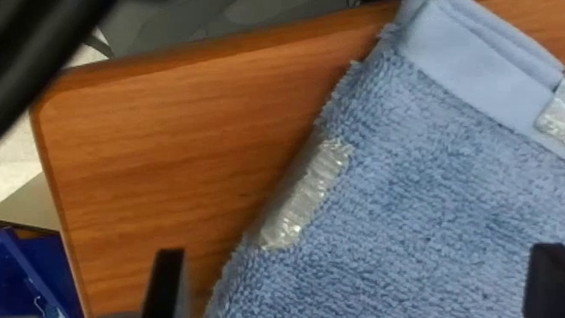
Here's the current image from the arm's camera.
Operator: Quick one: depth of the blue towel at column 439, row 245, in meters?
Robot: About 0.224m from the camera.
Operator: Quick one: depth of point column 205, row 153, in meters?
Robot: About 0.239m from the camera.
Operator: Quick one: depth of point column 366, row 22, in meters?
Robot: About 0.236m from the camera.
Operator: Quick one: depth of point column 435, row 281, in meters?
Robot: About 0.225m from the camera.
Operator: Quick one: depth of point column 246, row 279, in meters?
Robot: About 0.222m from the camera.
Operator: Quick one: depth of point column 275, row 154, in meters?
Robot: About 0.241m from the camera.
